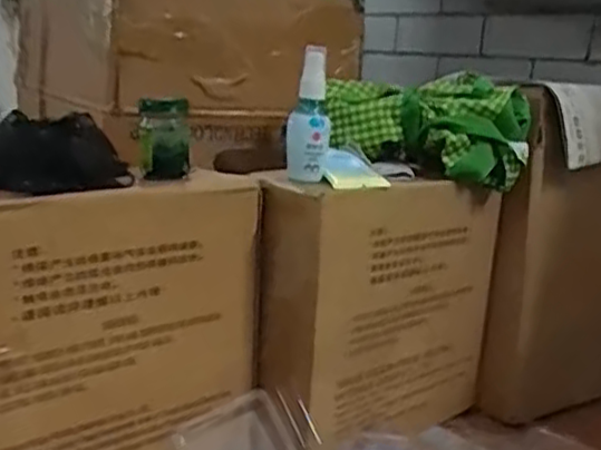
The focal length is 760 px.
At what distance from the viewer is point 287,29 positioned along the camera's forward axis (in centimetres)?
95.5

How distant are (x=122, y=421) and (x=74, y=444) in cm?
4.2

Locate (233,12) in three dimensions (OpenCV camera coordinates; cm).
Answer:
(-7.9, -25.1, 90.4)

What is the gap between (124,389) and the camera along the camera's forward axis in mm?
631

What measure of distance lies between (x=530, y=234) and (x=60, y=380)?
50.6 cm

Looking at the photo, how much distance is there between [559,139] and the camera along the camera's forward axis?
0.812m

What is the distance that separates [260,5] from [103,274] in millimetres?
463

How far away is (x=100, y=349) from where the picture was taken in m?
0.607

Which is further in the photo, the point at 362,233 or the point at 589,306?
the point at 589,306

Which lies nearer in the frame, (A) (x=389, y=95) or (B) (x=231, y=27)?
(A) (x=389, y=95)

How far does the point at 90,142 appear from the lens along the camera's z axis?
61.2 centimetres

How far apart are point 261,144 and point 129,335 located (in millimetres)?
381

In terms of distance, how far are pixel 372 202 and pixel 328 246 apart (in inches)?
2.41

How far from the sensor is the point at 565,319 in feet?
2.926

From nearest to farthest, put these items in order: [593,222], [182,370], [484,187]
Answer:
[182,370], [484,187], [593,222]

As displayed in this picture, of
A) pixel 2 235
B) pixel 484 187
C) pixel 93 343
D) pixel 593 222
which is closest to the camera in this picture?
pixel 2 235

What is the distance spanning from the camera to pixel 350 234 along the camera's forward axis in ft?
2.205

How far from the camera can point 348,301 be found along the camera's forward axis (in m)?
0.694

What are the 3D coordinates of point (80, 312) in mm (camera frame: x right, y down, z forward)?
(-167, 67, 587)

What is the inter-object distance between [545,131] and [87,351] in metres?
0.519

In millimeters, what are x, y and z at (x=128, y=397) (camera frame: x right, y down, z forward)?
(-141, 142, 635)

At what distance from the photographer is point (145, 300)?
628 mm

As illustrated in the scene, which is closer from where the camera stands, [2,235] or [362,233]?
[2,235]
